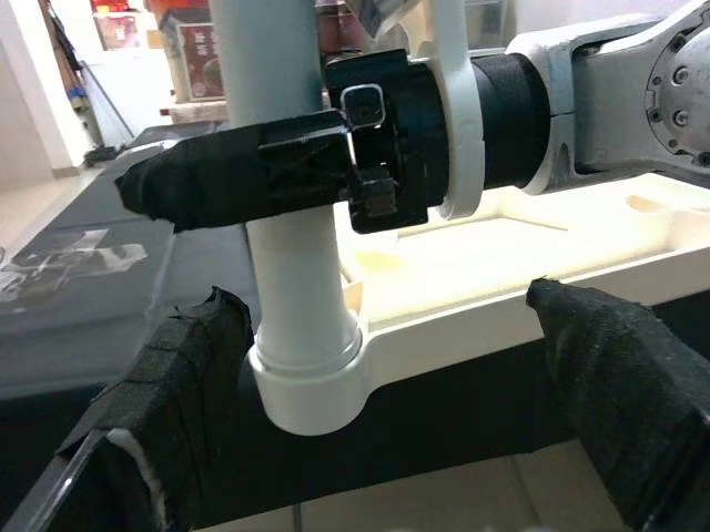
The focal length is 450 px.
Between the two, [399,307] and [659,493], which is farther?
[399,307]

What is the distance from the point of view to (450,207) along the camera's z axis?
0.484 feet

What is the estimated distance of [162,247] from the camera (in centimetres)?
41.8

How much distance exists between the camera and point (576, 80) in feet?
0.484

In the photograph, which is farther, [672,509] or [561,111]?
[561,111]

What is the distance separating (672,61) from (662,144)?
0.023m

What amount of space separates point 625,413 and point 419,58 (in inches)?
4.39

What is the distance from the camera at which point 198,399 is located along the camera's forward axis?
7.4cm

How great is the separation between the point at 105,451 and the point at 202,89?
1.397 m

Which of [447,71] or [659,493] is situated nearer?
[659,493]

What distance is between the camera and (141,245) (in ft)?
1.401

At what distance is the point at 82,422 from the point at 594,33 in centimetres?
17.0

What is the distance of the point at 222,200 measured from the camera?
119 mm

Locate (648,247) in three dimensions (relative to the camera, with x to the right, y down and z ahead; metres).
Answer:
(0.205, -0.012, 0.315)

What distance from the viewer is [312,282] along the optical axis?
0.601 ft

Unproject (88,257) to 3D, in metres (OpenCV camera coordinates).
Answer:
(-0.242, -0.007, 0.408)

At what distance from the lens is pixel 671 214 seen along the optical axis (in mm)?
314

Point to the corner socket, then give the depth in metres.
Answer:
[306,382], 0.207 metres
